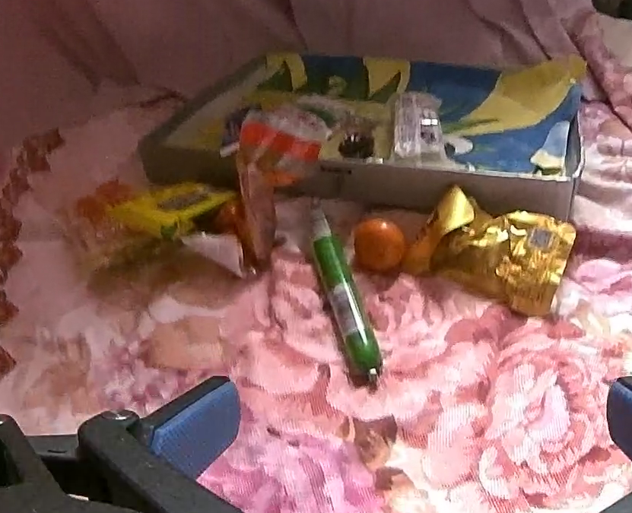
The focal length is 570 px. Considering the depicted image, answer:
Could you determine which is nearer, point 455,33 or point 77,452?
point 77,452

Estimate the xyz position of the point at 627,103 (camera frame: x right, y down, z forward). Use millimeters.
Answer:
(308, -156, 495)

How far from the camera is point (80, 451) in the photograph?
0.281 feet

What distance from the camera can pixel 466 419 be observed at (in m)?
0.293

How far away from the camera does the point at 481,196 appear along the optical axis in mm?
376

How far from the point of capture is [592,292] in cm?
35.4

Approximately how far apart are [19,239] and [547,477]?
0.415m

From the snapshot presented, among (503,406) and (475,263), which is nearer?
(503,406)

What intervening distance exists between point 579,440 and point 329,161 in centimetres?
25.1

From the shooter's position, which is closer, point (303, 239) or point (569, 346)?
point (569, 346)

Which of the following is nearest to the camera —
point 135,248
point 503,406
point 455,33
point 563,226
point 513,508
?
point 513,508

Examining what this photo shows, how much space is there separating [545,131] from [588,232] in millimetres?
135

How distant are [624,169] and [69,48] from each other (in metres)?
0.639

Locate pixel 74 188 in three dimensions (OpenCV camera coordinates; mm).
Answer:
(-218, -59, 475)

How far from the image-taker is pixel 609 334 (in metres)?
0.319

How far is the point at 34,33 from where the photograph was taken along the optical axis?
2.034 ft

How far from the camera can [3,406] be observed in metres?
0.308

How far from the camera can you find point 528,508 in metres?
0.243

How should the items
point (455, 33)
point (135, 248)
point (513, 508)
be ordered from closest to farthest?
1. point (513, 508)
2. point (135, 248)
3. point (455, 33)

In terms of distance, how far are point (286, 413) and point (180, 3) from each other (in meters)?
0.521

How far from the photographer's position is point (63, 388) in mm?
320

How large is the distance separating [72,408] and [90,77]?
1.553ft

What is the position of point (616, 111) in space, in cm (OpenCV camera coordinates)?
(29.5, -14.7, 49.7)
